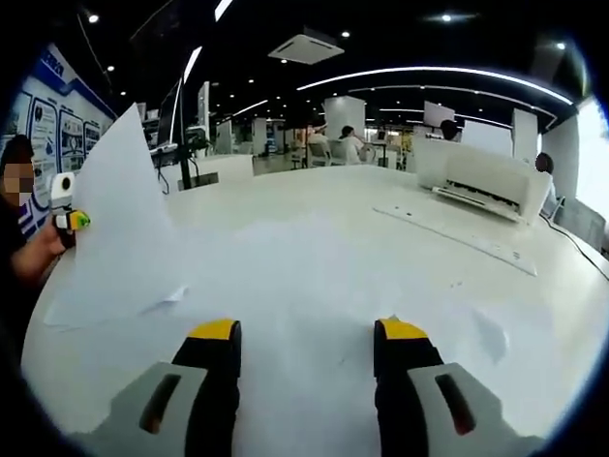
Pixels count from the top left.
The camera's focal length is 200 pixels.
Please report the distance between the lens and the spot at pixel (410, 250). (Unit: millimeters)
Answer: 205 millimeters
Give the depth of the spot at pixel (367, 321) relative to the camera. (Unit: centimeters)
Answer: 12.2 centimeters
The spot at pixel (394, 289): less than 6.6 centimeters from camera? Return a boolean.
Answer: false
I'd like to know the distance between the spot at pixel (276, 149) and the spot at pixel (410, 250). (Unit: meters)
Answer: 4.975 meters
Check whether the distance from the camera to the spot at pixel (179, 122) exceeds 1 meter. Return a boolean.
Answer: false
